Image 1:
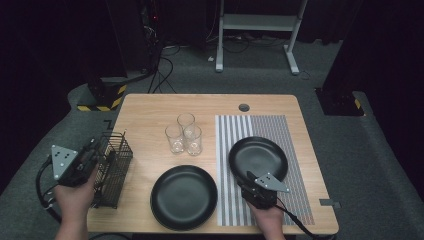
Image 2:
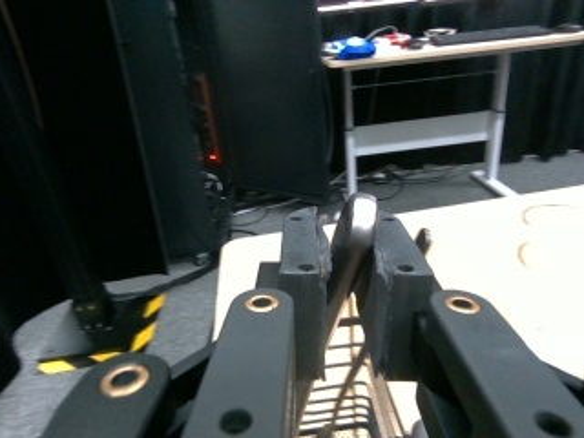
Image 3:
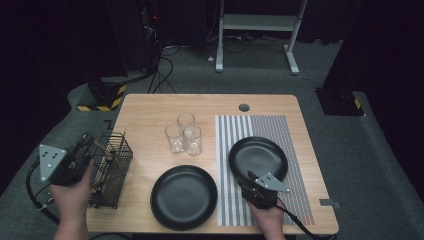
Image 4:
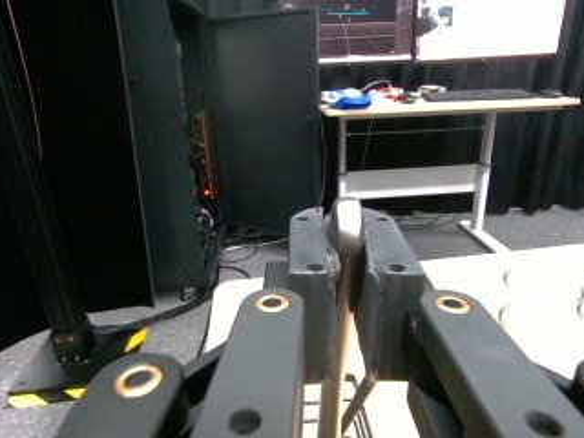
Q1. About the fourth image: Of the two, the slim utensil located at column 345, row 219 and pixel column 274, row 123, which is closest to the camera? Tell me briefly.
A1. I'd say the slim utensil located at column 345, row 219.

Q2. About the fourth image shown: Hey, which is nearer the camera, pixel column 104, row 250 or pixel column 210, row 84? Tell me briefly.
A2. Pixel column 104, row 250 is closer to the camera.

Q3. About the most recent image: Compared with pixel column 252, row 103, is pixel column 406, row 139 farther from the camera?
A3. Yes

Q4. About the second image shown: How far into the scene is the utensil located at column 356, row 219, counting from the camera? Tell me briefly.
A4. Around 0.09 meters.

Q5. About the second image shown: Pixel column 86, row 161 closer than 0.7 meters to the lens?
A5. No

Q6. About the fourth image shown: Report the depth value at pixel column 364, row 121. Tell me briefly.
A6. 2.01 meters.

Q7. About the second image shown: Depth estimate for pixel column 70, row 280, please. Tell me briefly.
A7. It's roughly 1.26 meters from the lens.

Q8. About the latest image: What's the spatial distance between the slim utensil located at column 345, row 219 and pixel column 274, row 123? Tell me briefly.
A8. roughly 1.70 meters

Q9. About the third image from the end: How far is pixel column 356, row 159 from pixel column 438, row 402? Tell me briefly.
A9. 2.27 meters or so.

